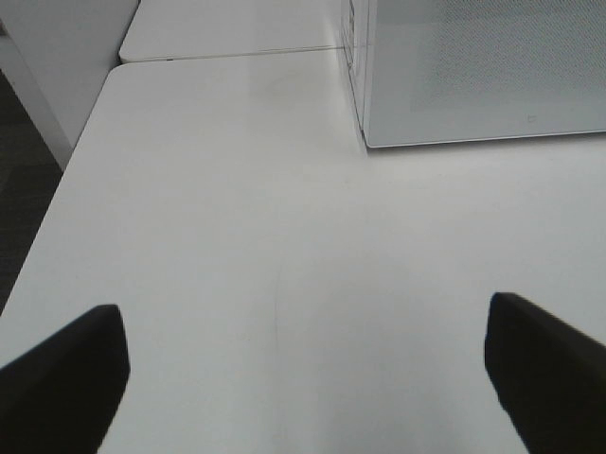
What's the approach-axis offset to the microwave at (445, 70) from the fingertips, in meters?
0.36 meters
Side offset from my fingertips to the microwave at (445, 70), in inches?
right 6 inches
